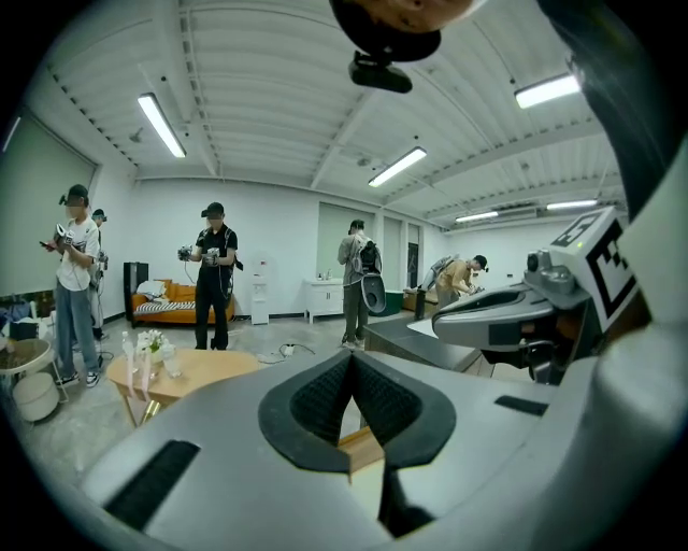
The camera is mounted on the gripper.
> Depth of point <328, 263> from the viewer? Use feet. Tell me briefly.
Looks like 11.3 ft.
> Identify the one closer to the camera: point <235, 328> or point <390, 210>. Tell me briefly.
Point <235, 328> is closest.
> Does point <449, 215> lie beyond 7.8 ft of the camera? True or false?
True
> Point <481, 337> is how far from the camera? Use feet. Tell me briefly.
The camera is 0.3 ft from point <481, 337>.
> Less than 10 ft from the camera: is that where point <227, 251> is? True or false?
True
> Determine the distance from point <227, 251> to point <230, 236>. Use feet. Tell me briefly.
The distance is about 0.5 ft.
> 2 ft: is point <230, 236> farther than that from the camera? True or false?
True
